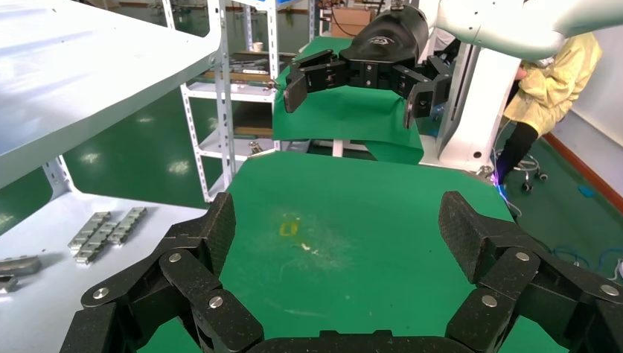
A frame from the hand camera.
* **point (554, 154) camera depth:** 3.03m
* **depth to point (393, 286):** 0.50m
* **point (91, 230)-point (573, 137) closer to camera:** Point (91, 230)
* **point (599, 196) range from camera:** 2.47m
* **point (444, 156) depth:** 2.14m
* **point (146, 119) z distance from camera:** 3.12m
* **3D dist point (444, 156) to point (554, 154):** 1.68m
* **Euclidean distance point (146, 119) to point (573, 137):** 3.97m
